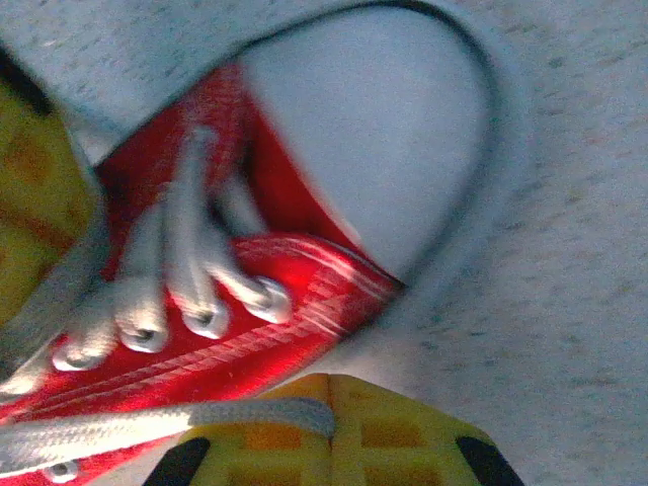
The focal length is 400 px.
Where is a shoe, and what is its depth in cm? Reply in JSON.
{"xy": [340, 164], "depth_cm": 11.7}
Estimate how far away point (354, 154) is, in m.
0.12
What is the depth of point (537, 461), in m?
0.11
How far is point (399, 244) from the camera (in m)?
0.12
